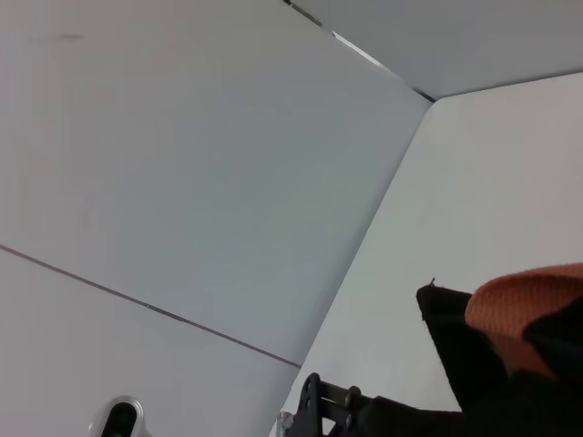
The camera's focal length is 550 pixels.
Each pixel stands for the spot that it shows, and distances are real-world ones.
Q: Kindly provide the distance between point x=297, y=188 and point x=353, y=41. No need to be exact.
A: 8 in
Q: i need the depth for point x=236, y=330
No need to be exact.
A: 28 in
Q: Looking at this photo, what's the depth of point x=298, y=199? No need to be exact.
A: 28 in
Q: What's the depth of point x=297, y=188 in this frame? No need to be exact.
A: 28 in
